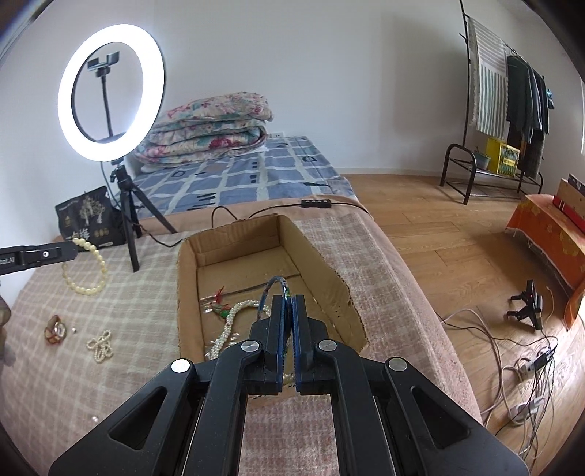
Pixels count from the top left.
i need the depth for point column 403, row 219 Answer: Around 1073 mm.
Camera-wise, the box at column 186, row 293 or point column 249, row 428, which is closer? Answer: Point column 249, row 428.
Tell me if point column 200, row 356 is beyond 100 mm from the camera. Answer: Yes.
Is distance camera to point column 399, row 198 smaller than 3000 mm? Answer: Yes.
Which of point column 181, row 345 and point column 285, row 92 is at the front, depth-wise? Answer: Point column 181, row 345.
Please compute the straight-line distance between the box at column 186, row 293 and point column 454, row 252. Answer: Around 1065 mm.
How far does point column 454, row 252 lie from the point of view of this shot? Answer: Around 832 mm.
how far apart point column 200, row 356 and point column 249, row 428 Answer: Around 94 mm.
